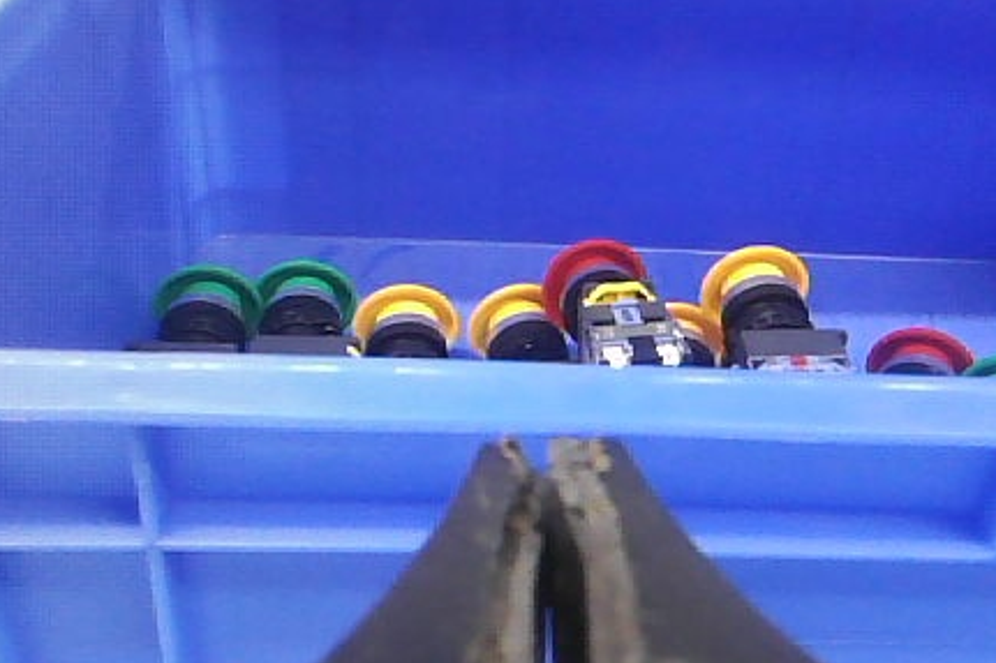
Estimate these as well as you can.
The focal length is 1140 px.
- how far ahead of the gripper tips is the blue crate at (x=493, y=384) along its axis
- around 2 inches
